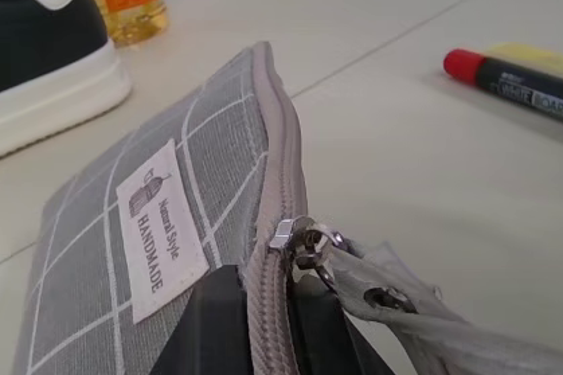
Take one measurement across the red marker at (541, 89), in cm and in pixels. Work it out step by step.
Actual size ≈ 1.8 cm
Edges: (535, 108), (547, 74)
Size in pixels = √((547 - 535)² + (108 - 74)²) = 36 px
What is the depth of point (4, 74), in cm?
31.6
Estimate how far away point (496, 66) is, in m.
0.291
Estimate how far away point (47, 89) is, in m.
0.333
